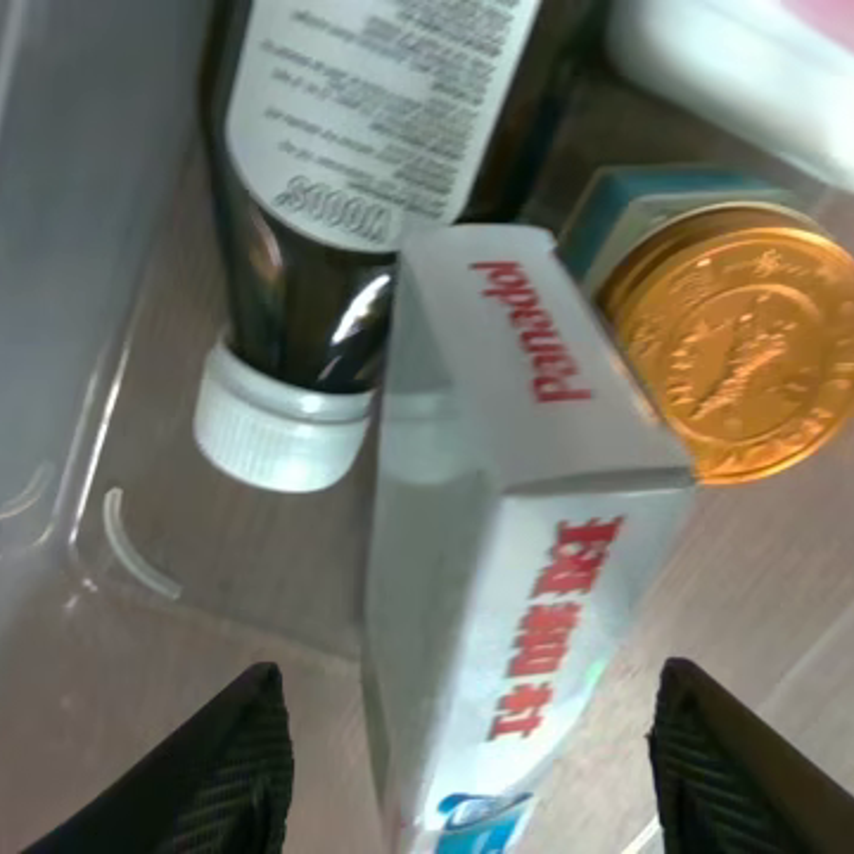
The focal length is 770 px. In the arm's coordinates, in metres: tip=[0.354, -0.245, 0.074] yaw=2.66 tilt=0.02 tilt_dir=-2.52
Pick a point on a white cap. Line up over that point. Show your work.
White cap: pixel (278, 430)
Spot straight below the gripper: (472, 677)
Error right in the picture ≈ -0.033 m
Error up in the picture ≈ 0.016 m
Picture right, in the arm's axes = (cos(yaw), sin(yaw)) = (cos(2.66), sin(2.66)) = (-0.886, 0.463)
Picture up, in the arm's axes = (-sin(yaw), cos(yaw)) = (-0.463, -0.886)
Move = error right * picture right + error up * picture up = -0.033 * (-0.886, 0.463) + 0.016 * (-0.463, -0.886) = (0.022, -0.029) m
Goal = tip + move = (0.354, -0.245) + (0.022, -0.029) = (0.376, -0.274) m
Distance to move = sqrt(0.022^2 + (-0.029)^2) = 0.036 m
Lined up before moving (within 0.02 m)? 0.036 >= 0.02, so no
